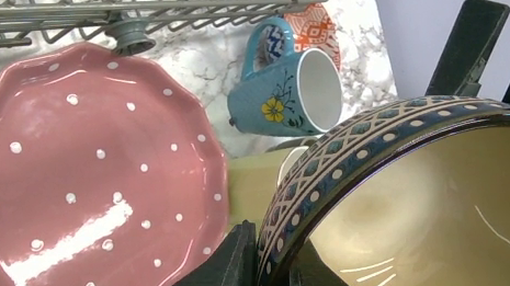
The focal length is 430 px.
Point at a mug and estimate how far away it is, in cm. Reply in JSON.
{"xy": [290, 98], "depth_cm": 39.2}
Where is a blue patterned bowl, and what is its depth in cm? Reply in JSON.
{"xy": [491, 174], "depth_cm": 14.9}
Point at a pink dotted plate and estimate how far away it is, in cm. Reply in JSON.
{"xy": [90, 199], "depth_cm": 28.4}
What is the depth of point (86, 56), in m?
0.28
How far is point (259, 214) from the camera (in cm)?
35.4
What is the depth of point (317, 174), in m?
0.11
